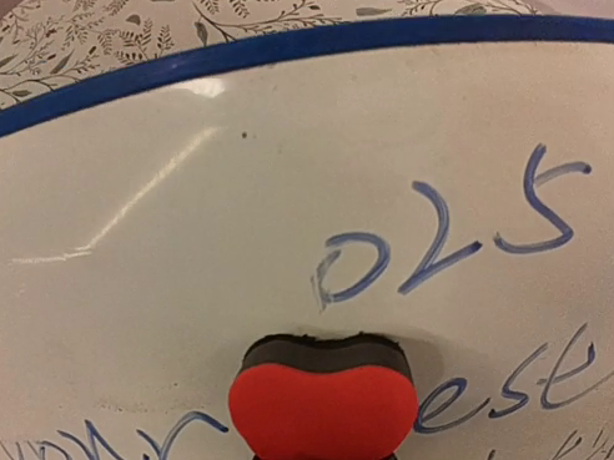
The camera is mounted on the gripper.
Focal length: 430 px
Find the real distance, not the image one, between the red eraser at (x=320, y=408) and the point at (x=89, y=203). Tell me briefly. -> Estimated: 2.5 inches.
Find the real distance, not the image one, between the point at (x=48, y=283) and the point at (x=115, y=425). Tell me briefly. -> Estimated: 1.9 inches.
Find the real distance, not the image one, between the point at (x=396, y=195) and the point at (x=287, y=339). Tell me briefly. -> Estimated: 1.6 inches.
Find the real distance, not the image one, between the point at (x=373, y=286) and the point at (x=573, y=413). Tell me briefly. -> Estimated: 3.5 inches.
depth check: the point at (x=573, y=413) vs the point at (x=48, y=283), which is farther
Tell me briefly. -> That's the point at (x=573, y=413).
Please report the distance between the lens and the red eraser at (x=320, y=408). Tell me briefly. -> The red eraser at (x=320, y=408) sits about 3.1 inches away.
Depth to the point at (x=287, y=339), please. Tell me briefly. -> Around 3.7 inches.
